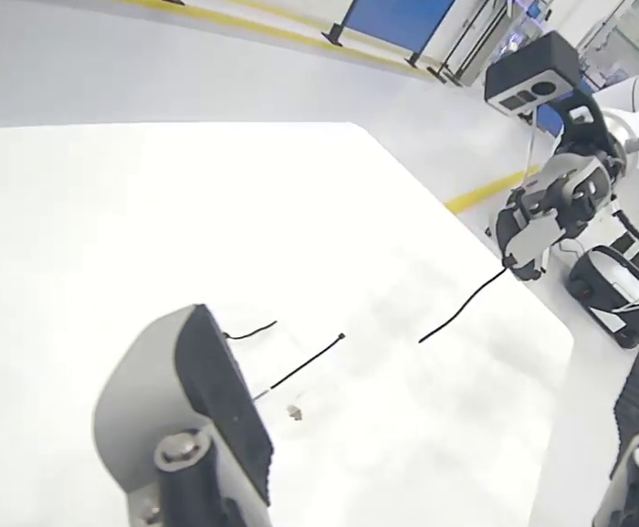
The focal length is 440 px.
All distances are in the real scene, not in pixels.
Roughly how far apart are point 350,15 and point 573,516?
128.57 inches

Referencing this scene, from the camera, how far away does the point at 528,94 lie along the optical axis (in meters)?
0.309

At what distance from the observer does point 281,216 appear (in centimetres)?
54.5

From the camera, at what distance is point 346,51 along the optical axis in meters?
3.285

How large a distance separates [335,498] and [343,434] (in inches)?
2.26

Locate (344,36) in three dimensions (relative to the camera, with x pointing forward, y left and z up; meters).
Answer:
(3.311, -0.183, 1.607)

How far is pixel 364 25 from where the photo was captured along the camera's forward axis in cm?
333.8

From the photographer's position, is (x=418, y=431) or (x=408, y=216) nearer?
(x=418, y=431)

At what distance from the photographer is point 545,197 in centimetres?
30.8

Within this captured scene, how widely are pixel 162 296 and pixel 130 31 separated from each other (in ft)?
6.287

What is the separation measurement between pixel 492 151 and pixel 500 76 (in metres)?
3.588

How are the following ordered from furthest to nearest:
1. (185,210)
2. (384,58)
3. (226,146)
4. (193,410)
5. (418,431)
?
(384,58) > (226,146) > (185,210) > (418,431) > (193,410)

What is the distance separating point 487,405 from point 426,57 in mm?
4159

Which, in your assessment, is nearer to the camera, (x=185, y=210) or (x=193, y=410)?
(x=193, y=410)

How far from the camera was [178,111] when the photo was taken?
1.728 metres

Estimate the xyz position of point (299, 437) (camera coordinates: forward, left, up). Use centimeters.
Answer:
(34.5, 1.7, -13.7)

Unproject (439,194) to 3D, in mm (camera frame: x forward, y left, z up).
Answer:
(2380, -650, 387)

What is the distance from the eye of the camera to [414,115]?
123.03 inches

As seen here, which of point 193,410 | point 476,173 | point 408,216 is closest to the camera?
point 193,410

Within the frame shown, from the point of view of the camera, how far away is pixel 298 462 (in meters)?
0.328

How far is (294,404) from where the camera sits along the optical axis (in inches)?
14.39

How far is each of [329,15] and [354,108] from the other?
876 mm

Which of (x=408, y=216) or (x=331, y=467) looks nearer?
(x=331, y=467)
